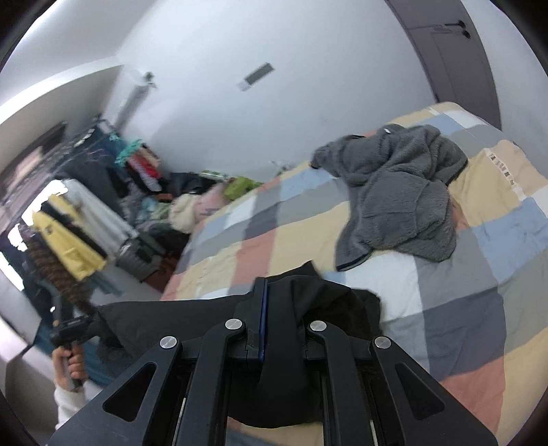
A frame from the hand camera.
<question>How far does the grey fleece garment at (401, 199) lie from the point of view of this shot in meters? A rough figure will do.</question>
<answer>0.4 metres</answer>
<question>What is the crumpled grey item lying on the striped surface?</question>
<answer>It is a soft grey garment that appears to be made of fleece.</answer>
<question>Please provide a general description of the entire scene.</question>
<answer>The view shows a bedroom-like space in which a bed with a multicoloured striped cover lies beside a pale wall. A crumpled grey garment rests on the bed, and a black piece of fabric is at the gripper in the foreground. Hanging clothes and other items appear, blurred, along the left side, where a person's hand is also visible.</answer>
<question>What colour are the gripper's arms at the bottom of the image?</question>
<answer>They are black.</answer>
